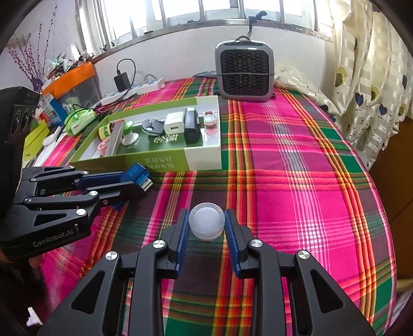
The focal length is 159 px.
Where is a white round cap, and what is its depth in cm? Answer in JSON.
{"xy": [206, 224], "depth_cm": 11.1}
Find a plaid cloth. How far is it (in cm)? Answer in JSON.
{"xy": [297, 181], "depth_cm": 15.7}
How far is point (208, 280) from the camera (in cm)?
10.6
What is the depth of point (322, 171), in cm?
15.9
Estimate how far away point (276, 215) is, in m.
0.136
